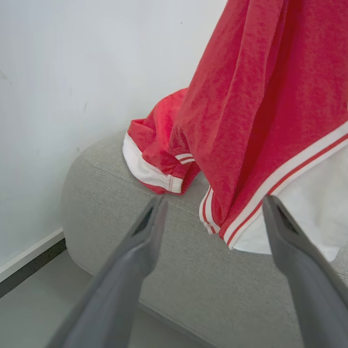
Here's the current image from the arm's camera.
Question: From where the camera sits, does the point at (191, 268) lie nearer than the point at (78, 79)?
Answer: Yes

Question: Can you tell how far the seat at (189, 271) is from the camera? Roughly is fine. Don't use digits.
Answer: Thirty-two centimetres

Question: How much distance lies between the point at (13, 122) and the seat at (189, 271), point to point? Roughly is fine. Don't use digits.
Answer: Thirty-eight centimetres

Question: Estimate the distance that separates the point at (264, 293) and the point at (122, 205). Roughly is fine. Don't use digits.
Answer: Twenty-three centimetres

